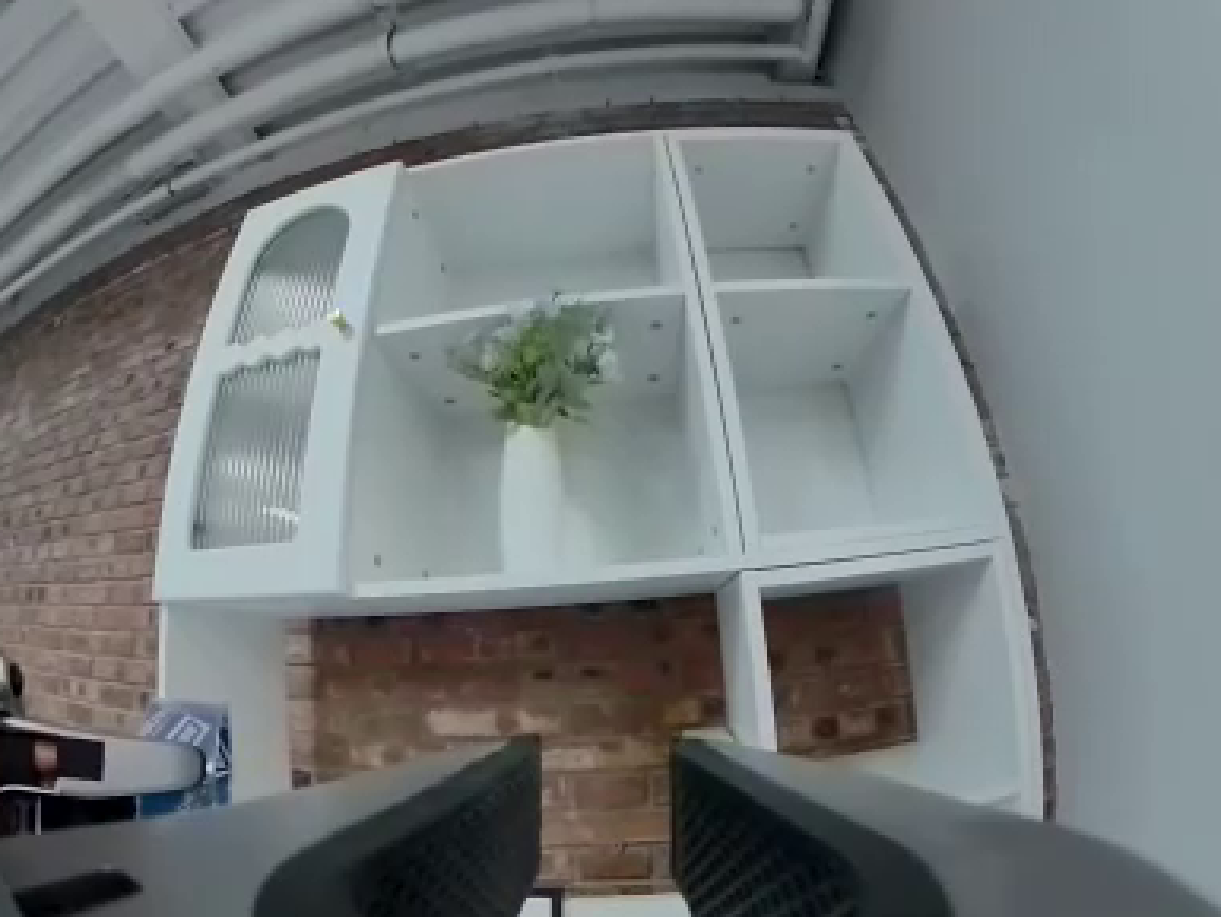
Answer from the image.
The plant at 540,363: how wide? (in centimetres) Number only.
15.5
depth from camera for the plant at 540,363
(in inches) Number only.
20.6
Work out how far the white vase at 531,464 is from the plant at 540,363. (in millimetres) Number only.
117
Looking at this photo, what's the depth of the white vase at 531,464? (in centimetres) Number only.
54.9
